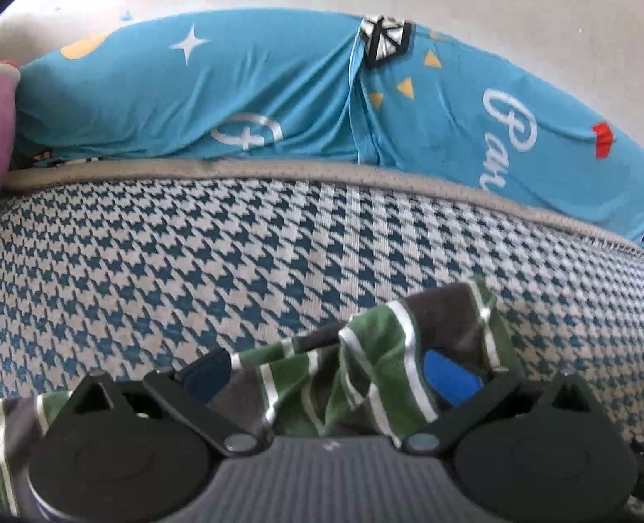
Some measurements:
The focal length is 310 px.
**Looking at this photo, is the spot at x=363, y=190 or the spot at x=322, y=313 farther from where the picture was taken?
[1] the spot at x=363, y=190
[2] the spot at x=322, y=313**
[1] the spot at x=363, y=190

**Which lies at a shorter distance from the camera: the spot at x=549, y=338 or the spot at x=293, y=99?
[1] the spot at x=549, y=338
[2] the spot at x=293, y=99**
[1] the spot at x=549, y=338

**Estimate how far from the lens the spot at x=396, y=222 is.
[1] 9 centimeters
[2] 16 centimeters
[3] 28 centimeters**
[3] 28 centimeters

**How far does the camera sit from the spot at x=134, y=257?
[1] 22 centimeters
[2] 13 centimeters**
[1] 22 centimeters

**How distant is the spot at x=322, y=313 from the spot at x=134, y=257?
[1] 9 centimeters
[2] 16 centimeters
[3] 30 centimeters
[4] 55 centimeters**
[2] 16 centimeters

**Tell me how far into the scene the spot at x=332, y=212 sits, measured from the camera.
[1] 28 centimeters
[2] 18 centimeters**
[1] 28 centimeters

